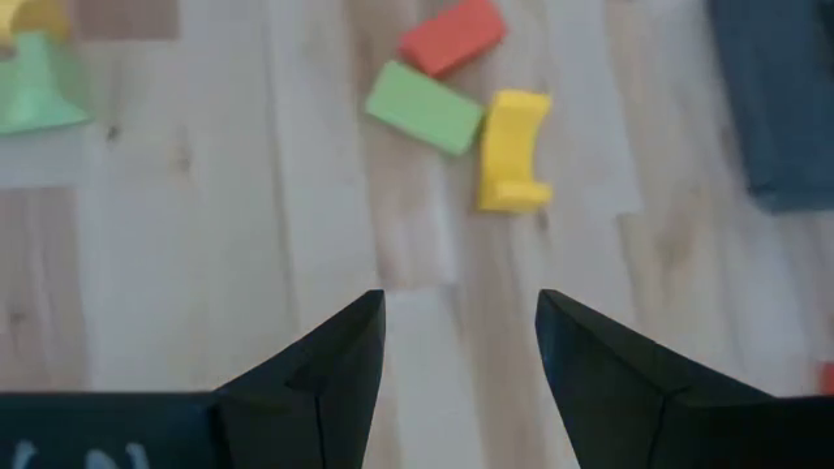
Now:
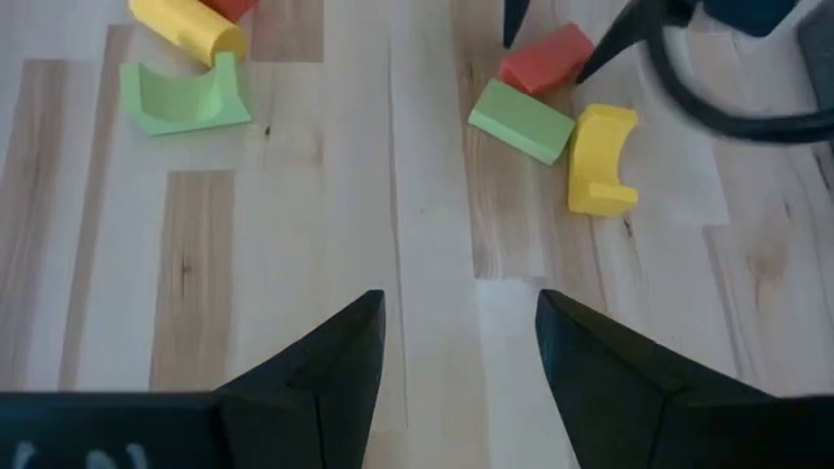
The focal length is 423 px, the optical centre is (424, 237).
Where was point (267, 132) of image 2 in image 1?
[113, 133]
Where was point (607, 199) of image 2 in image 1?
[518, 199]
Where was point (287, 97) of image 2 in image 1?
[136, 86]
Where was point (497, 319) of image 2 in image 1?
[405, 336]
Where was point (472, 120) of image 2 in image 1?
[369, 109]
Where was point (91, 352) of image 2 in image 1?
out of view
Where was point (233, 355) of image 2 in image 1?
hidden
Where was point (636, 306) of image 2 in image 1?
hidden
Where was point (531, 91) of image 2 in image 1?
[434, 73]
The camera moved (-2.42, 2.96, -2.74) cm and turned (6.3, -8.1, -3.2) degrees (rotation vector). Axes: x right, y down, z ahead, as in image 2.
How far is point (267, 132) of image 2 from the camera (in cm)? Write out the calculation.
In image 1: (113, 133)
Lens distortion: small
With the camera's turn undone = (113, 133) rotated by (-6.3, 8.1, 3.2) degrees = (206, 174)
Parallax in x = 206 − 267 = -61 px
Pixels from centre = 206 − 424 = -218 px
Depth = (focal length × move right − pixels from centre × move ahead) / parallax = (423 × (-2.42) − (-218) × (-2.74)) / (-61) = (-1023.66 − 597.32) / (-61) = -1620.98 / (-61) = 26.6 cm
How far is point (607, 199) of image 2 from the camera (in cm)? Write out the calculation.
In image 1: (518, 199)
Lens distortion: small
With the camera's turn undone = (518, 199) rotated by (-6.3, 8.1, 3.2) degrees = (584, 252)
Parallax in y = 252 − 199 = 53 px
Pixels from centre = 252 − 237 = 15 px
Depth = (focal length × move down − pixels from centre × move ahead) / parallax = (423 × 2.96 − 15 × (-2.74)) / 53 = (1252.08 − (-41.1)) / 53 = 1293.18 / 53 = 24.4 cm
